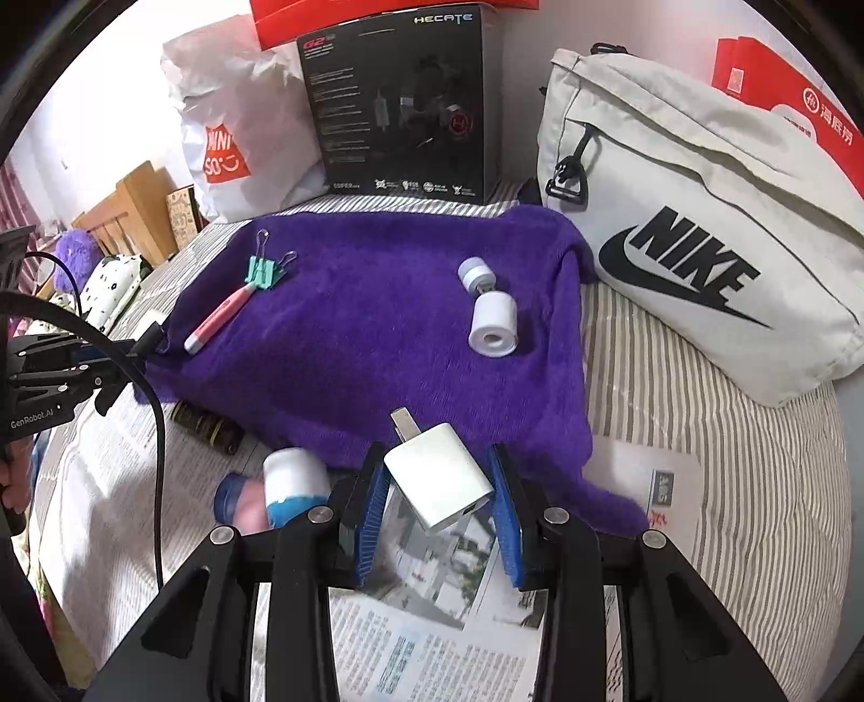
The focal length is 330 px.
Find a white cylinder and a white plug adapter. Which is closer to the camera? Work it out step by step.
White cylinder: pixel (493, 337), depth ~ 20.5 cm
White plug adapter: pixel (433, 468), depth ~ 10.0 cm
Depths: 10.0 < 20.5
Answer: white plug adapter
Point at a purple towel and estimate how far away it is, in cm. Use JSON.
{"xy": [364, 328], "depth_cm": 23.5}
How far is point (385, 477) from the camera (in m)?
0.10
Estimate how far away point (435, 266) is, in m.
0.27
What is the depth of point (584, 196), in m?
0.21
